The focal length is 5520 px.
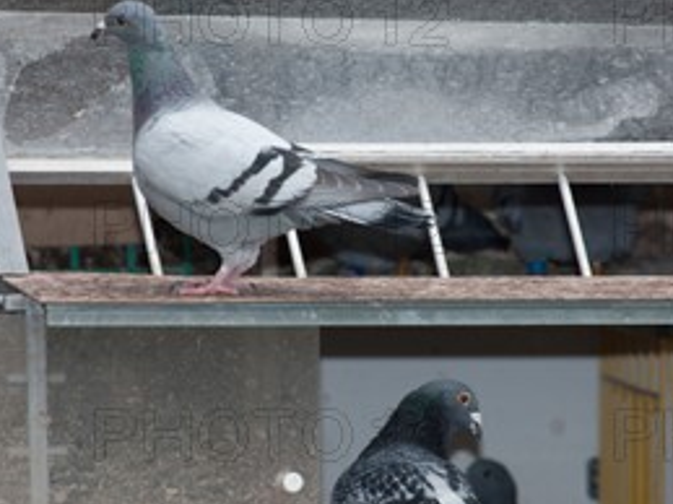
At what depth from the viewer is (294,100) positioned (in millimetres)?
9518

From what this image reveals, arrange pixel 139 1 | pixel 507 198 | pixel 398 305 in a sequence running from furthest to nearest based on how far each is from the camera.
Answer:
pixel 507 198
pixel 139 1
pixel 398 305

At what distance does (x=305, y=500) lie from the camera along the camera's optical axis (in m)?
8.22

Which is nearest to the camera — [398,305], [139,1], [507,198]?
[398,305]

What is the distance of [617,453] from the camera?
1389 centimetres

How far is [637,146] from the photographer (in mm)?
9313

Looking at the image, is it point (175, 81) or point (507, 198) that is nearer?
point (175, 81)

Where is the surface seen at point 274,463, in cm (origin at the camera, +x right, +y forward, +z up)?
(-9, 813, -31)

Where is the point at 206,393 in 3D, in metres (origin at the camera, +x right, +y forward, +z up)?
(-0.19, 8.08, -0.21)

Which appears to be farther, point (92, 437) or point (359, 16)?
point (359, 16)

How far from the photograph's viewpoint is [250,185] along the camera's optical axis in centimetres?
820

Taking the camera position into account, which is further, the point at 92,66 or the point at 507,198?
the point at 507,198

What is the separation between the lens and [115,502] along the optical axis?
8.14 meters

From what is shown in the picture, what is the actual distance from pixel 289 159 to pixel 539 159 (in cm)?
112

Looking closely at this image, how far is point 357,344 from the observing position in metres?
14.2

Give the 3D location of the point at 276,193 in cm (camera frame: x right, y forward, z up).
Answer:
(-9, 820, 9)

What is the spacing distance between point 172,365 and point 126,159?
1.20m

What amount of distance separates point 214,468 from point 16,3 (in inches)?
69.9

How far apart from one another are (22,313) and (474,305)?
706 mm

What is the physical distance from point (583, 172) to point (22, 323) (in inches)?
65.4

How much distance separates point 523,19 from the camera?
9.82m

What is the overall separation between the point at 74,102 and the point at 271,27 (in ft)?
1.61

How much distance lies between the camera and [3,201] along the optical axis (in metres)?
8.56
